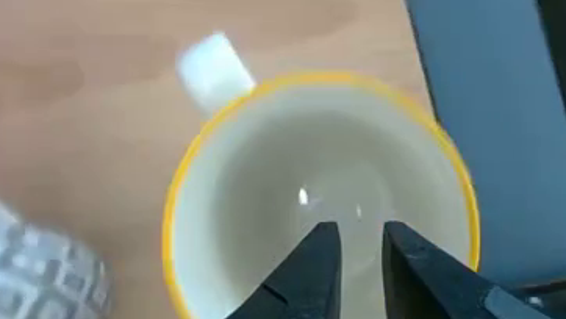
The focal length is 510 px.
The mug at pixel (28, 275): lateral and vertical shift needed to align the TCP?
4.7 inches to the left; 1.9 inches down.
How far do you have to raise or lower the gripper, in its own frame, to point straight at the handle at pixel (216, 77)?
0.4 inches up.
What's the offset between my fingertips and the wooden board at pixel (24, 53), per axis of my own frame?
6.1 inches to the left; 0.8 inches up; 6.0 inches forward.
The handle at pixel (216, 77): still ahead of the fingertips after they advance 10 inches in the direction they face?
No.
